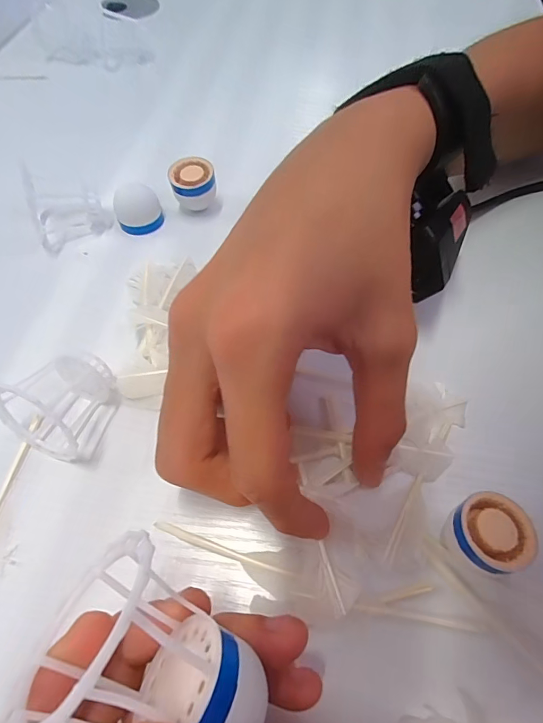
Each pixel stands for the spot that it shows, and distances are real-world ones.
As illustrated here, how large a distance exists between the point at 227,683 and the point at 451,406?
14.1 cm

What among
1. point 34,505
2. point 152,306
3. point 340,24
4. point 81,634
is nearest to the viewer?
point 81,634

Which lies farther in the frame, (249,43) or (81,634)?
(249,43)

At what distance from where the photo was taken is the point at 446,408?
0.593ft

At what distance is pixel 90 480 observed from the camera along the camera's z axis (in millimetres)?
171

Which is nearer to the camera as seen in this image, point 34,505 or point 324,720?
point 324,720

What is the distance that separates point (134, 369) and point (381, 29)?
664 millimetres

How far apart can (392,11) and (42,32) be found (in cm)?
45.5

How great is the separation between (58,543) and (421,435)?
152mm

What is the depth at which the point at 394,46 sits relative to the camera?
60.7cm

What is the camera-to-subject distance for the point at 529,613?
13.9 centimetres

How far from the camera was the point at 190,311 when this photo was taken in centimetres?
12.4

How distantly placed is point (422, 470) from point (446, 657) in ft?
0.21

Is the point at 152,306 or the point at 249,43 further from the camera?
the point at 249,43

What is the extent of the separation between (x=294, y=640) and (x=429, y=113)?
6.92 inches

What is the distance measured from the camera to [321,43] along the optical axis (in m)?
0.62

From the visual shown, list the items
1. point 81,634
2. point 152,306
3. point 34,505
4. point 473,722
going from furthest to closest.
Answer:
1. point 152,306
2. point 34,505
3. point 473,722
4. point 81,634

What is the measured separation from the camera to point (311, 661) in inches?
5.34

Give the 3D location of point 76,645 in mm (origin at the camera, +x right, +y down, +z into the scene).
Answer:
(-46, 67, 96)

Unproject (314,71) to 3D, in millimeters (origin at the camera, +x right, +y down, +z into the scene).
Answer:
(73, -484, 677)

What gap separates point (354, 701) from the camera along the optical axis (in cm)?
13.0

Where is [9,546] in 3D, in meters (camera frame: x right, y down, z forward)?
(-0.099, 0.071, 0.157)

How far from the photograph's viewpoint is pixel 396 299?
128mm
